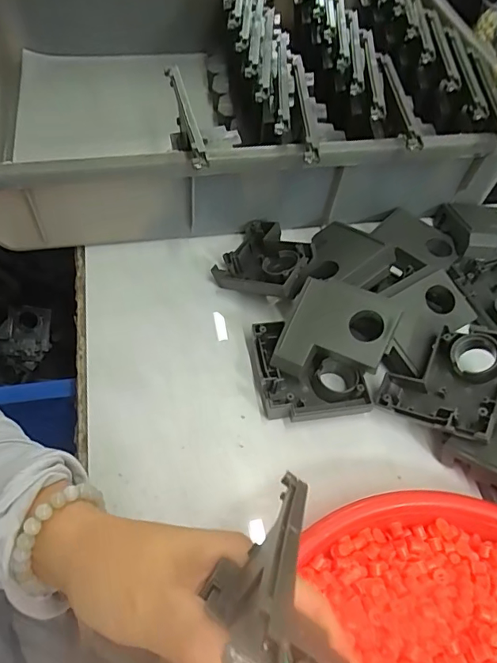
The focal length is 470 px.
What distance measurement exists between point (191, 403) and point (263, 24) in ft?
1.223

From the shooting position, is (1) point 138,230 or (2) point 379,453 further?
(1) point 138,230

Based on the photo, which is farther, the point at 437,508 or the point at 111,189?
the point at 111,189

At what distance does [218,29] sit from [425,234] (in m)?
0.384

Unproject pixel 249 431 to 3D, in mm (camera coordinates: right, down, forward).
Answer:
(0, 74, 344)

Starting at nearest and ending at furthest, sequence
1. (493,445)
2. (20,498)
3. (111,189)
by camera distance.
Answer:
(20,498), (493,445), (111,189)

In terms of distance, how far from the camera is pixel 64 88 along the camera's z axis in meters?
0.581

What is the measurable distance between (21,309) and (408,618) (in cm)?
63.5

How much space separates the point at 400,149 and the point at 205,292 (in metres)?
0.197

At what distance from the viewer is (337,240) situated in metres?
0.425

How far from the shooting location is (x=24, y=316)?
0.690 m

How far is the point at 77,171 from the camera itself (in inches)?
13.77

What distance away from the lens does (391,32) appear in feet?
1.779

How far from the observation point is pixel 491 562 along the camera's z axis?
28.8 cm

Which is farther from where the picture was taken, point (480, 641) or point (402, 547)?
point (402, 547)

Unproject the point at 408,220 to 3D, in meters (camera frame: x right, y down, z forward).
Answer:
(0.150, -0.103, 0.459)

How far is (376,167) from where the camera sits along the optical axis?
1.355ft

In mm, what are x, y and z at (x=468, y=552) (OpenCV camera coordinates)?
(134, 136, 292)

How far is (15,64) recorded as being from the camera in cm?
59.1

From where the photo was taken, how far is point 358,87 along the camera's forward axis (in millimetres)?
423

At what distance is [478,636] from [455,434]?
0.120m

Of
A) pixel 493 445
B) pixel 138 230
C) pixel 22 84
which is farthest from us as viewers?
pixel 22 84

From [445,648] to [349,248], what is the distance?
290mm
